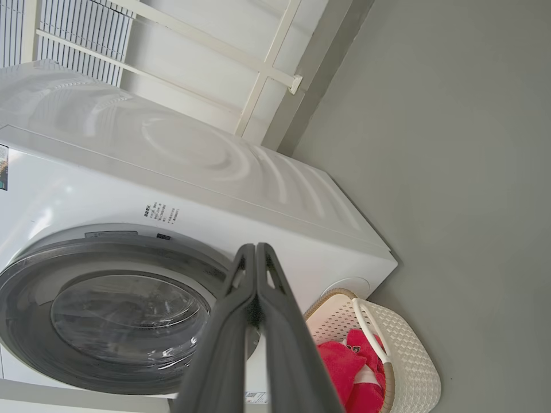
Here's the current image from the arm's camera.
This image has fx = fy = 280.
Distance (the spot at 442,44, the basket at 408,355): 67.8 cm.
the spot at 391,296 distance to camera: 60.0 cm.
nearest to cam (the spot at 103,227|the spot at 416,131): The spot at 103,227.
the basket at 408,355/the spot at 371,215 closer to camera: The basket at 408,355.
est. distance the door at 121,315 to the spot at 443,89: 84.1 cm.
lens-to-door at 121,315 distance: 55.0 cm.
